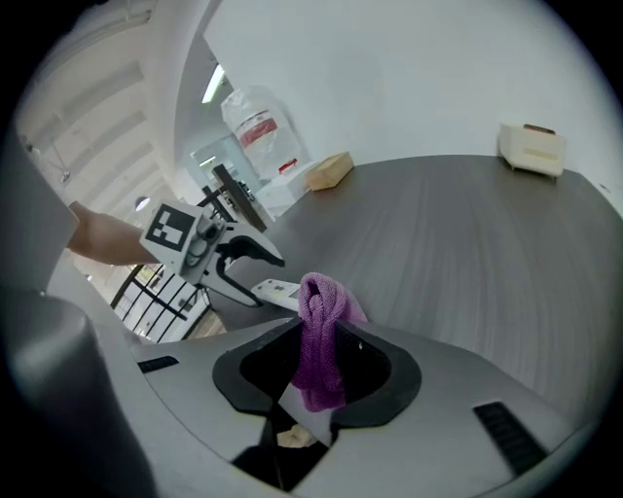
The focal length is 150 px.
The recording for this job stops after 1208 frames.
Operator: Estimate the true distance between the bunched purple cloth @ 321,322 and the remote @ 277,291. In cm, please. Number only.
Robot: 14.5
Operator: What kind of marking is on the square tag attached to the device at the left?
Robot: a black-and-white blocky pattern
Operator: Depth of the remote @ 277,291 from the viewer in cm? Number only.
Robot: 22.6
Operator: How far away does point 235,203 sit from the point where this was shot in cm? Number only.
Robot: 186.3
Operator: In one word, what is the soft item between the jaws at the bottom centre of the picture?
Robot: cloth
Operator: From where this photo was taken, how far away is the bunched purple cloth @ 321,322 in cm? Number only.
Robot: 9.8
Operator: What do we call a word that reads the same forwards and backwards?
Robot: It is called a palindrome.
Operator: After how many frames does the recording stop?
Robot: 1208 frames
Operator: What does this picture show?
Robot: A gripper holds a purple cloth over a dark grey table, while a hand at the left holds another gripper near a white remote-like object.
